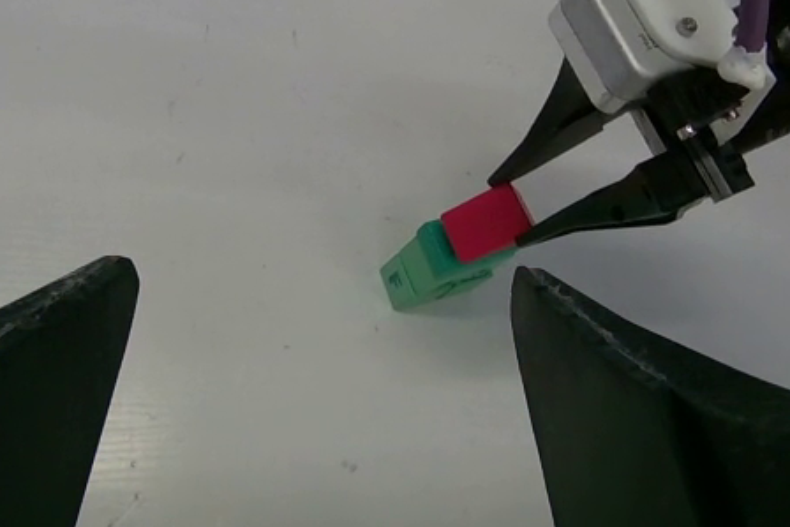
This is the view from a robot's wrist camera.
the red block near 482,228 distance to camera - 36.9 cm
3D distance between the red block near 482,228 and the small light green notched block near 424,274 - 4.9 cm
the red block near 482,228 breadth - 4.3 cm
